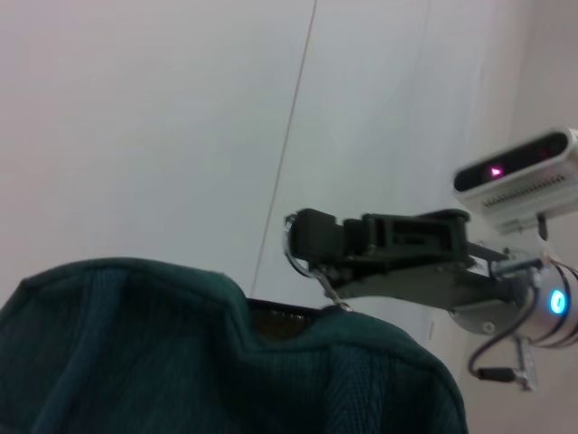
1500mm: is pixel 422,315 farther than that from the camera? no
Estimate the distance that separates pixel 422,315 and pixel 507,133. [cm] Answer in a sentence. A string stretched from pixel 422,315 to pixel 507,133 would measure 61.5cm.
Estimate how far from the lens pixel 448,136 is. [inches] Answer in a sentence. The estimated depth of pixel 448,136 from the camera is 44.5in.
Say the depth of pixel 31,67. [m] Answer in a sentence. The camera sees pixel 31,67 at a depth of 0.417m.
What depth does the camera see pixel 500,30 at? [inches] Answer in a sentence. Pixel 500,30 sits 51.6in from the camera.
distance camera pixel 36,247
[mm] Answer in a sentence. From the lens, pixel 36,247 is about 439mm away.
